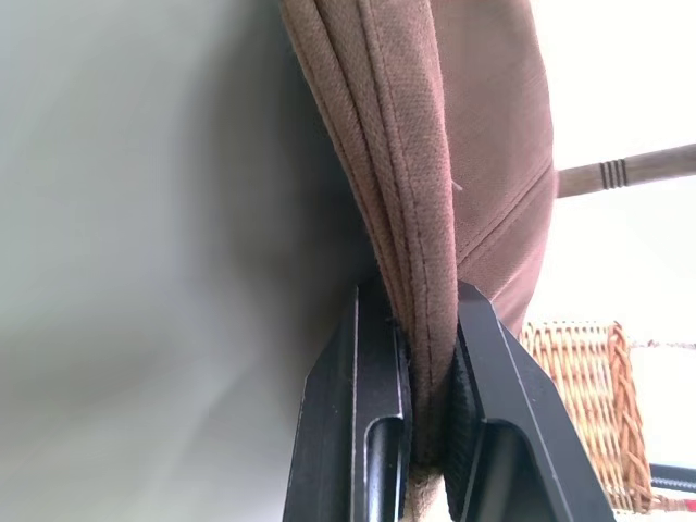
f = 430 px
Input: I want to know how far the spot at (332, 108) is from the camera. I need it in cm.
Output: Approximately 6.6 cm.
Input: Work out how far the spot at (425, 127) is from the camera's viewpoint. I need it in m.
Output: Maybe 0.064 m.
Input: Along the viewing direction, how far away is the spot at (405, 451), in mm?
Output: Its depth is about 60 mm.
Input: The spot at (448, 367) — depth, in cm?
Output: Approximately 6.8 cm.
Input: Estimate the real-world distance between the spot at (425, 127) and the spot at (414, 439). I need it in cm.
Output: About 4.9 cm.
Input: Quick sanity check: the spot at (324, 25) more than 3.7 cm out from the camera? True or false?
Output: true
